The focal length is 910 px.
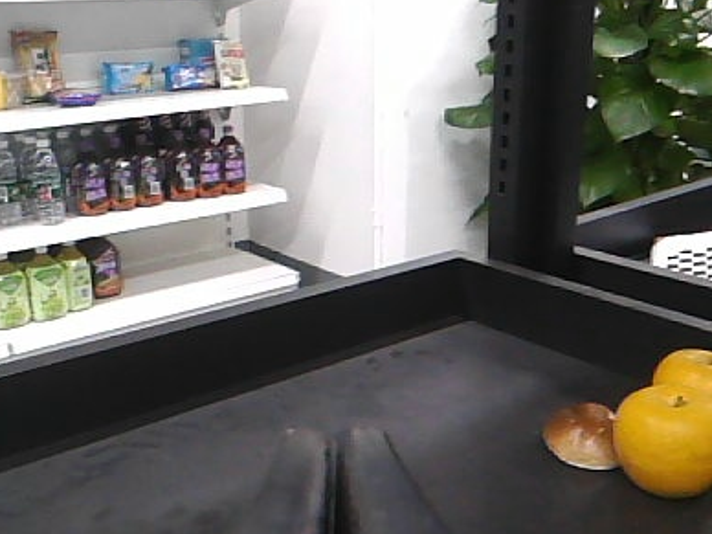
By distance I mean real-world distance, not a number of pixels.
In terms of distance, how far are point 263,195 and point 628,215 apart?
159.0cm

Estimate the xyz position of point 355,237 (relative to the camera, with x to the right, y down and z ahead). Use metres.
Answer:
(0.000, -0.088, 2.739)

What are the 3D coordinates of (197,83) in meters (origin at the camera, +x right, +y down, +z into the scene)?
(-0.463, -0.538, 2.662)

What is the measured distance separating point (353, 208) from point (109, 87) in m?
0.78

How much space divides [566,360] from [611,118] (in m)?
1.42

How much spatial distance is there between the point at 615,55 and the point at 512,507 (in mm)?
1784

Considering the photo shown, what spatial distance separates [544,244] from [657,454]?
1.249 ft

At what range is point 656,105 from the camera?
87.06 inches

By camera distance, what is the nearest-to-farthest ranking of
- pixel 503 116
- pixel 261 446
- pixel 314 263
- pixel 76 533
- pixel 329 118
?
pixel 76 533, pixel 261 446, pixel 503 116, pixel 329 118, pixel 314 263

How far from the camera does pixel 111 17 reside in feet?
8.49

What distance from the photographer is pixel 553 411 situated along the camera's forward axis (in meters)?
0.79

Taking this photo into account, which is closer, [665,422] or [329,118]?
[665,422]

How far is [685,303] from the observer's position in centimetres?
91.7

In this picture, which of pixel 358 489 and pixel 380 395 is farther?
pixel 380 395

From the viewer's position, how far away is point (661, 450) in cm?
63.9

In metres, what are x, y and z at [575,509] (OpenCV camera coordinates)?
(0.154, 0.171, 0.647)

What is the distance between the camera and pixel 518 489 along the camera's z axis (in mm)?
670

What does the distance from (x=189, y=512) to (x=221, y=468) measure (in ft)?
0.20

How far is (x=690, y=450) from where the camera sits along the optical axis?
0.63 m

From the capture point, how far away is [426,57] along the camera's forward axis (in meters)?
2.50

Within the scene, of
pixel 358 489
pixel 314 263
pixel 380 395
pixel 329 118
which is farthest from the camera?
pixel 314 263

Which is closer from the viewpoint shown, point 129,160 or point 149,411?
point 149,411

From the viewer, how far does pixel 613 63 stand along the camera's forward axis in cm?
229.6
